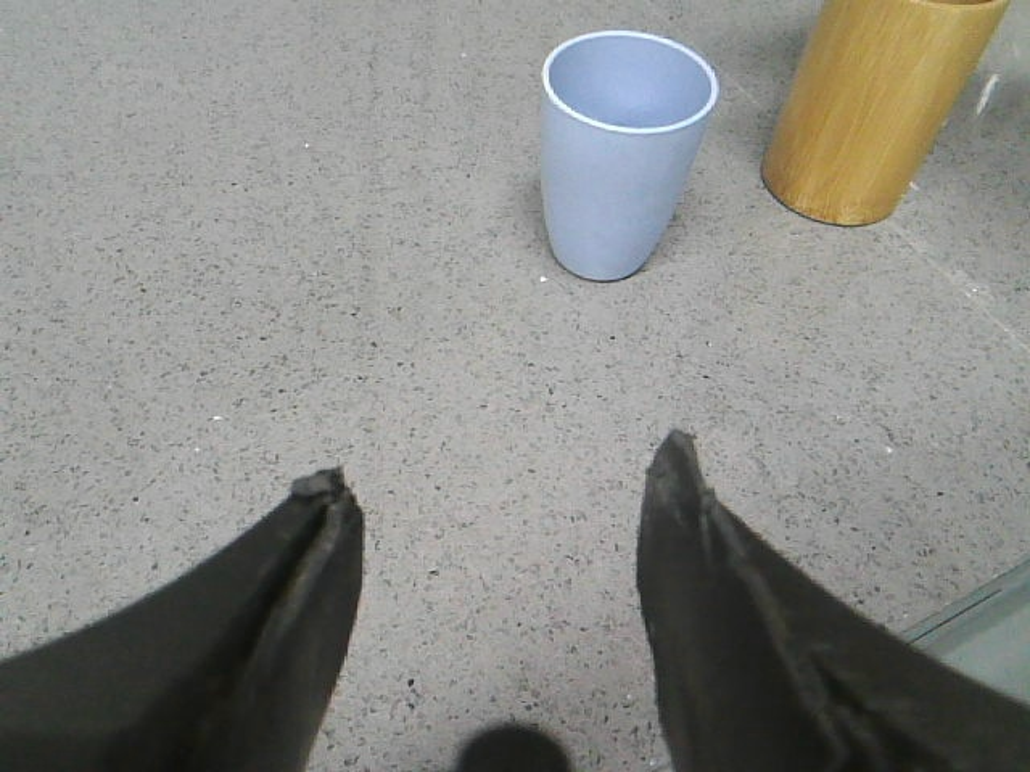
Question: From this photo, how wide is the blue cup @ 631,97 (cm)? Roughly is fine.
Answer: It measures about 7 centimetres.

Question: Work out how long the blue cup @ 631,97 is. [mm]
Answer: It measures roughly 117 millimetres.

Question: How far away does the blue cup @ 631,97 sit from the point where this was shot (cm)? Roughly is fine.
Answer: Maybe 40 centimetres.

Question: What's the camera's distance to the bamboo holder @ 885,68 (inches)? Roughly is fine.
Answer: I'd estimate 15 inches.

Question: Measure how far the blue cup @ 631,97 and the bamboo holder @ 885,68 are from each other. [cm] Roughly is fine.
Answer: My estimate is 12 centimetres.

